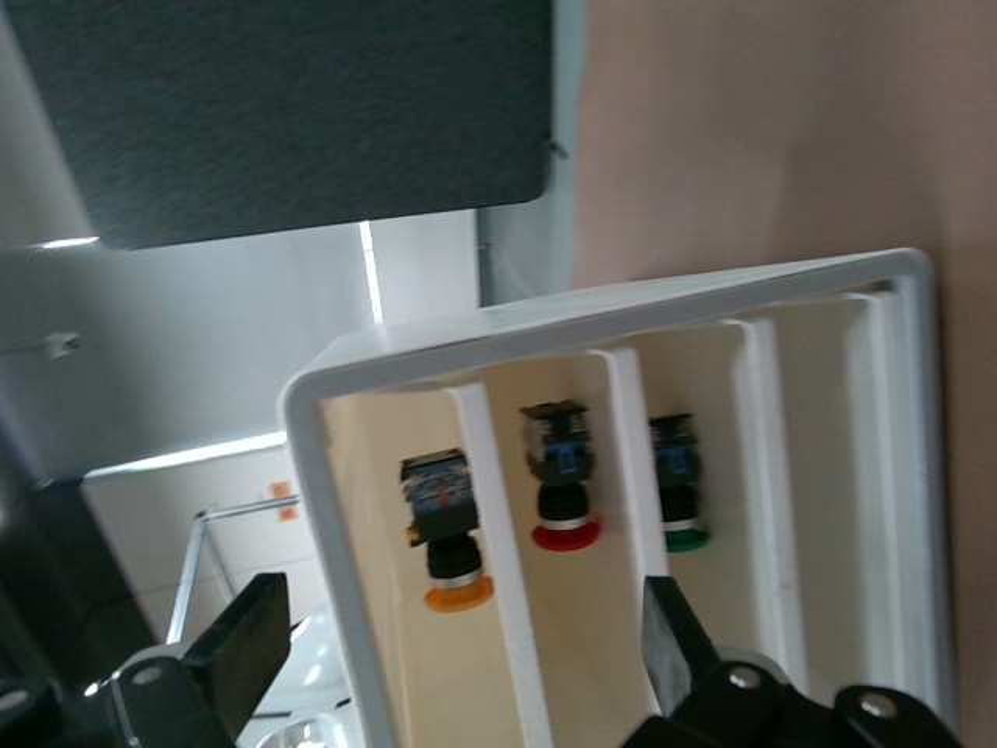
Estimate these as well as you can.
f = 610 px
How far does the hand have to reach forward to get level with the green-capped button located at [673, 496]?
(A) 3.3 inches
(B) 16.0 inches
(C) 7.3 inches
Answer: C
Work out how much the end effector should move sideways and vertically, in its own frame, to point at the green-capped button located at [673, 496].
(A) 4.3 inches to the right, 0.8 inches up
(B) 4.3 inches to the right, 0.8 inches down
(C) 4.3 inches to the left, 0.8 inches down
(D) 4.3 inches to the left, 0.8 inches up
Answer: B
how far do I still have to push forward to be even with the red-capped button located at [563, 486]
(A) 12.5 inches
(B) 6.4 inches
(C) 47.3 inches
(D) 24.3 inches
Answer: B
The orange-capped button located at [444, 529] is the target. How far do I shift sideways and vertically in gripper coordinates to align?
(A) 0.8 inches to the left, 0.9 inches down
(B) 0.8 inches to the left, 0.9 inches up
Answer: A
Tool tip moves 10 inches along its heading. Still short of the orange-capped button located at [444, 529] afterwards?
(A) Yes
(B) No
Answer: B
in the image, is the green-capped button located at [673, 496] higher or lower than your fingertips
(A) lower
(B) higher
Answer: B
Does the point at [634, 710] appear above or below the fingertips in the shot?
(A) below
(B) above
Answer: A
